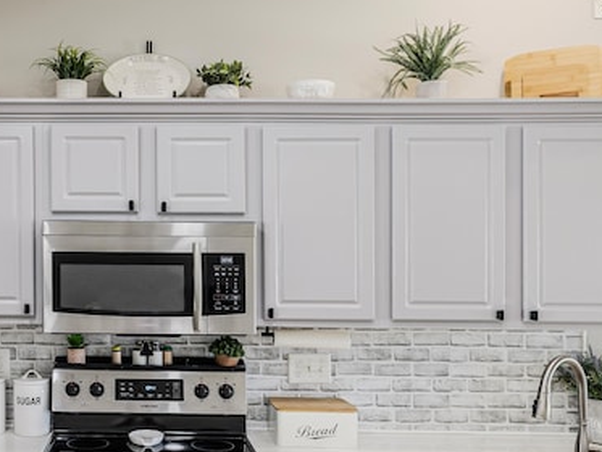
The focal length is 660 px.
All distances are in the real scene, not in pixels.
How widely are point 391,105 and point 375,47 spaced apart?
0.49 metres

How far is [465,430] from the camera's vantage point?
109 inches

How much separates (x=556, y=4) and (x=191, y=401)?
7.25 ft

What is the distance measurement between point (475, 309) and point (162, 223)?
3.87ft

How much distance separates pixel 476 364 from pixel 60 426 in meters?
1.70

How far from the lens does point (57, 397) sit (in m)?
2.50

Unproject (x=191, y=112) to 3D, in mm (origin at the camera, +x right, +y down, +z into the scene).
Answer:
(-404, -418, 2404)

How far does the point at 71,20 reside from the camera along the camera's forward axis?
2.72 metres

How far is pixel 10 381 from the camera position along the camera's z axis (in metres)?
2.63

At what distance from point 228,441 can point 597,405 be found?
143cm

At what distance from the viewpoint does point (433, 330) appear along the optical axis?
2.76m

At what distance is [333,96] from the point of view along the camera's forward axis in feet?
9.01

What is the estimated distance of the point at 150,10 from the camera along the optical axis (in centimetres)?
275

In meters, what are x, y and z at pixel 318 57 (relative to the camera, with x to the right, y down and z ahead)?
(0.07, -0.71, 2.81)

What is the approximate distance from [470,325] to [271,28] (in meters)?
1.44

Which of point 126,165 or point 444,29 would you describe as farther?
point 444,29

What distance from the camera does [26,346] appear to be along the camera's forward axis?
2.65m

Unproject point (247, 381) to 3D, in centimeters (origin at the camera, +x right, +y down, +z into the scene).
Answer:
(-22, 65, 273)

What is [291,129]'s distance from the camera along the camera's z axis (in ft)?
8.03

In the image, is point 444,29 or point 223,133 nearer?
point 223,133
